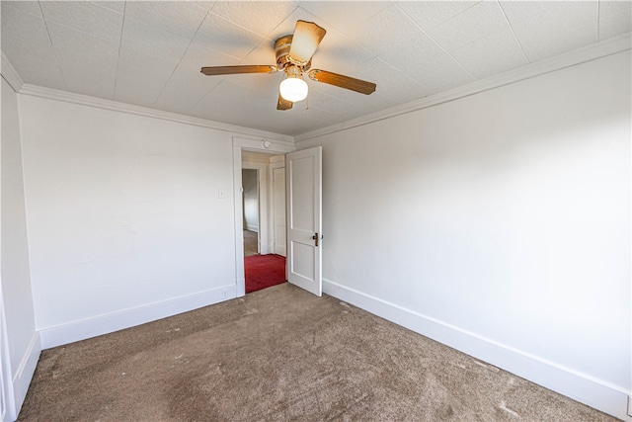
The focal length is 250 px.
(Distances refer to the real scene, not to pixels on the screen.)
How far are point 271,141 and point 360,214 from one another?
1.73 meters

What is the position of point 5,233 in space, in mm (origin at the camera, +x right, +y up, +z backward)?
(-2084, -152, -1694)

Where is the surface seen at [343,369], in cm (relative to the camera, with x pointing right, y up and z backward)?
(22, -126, -201)

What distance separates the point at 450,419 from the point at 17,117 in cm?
389

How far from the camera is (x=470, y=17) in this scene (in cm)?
132

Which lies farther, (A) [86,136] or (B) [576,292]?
(A) [86,136]

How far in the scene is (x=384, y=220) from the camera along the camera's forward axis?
2.84 m

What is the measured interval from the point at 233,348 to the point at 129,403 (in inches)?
30.8

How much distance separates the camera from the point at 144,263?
2738 mm

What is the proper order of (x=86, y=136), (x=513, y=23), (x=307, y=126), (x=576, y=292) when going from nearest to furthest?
(x=513, y=23) → (x=576, y=292) → (x=86, y=136) → (x=307, y=126)

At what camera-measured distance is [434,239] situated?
244cm

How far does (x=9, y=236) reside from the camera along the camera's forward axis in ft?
5.76

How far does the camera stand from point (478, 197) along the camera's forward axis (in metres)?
2.13

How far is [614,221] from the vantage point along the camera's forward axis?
158cm

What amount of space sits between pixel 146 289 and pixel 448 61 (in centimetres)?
350

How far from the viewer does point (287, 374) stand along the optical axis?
1.96 m

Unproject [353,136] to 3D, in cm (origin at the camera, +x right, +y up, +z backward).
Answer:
(46, 92, -313)

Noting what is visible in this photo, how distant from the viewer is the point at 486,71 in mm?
1902

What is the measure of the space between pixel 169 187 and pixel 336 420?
8.90 feet

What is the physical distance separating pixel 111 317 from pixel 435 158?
3.57 meters

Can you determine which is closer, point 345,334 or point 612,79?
point 612,79

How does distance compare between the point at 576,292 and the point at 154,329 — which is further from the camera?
the point at 154,329

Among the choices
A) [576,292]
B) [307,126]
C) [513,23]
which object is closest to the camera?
[513,23]
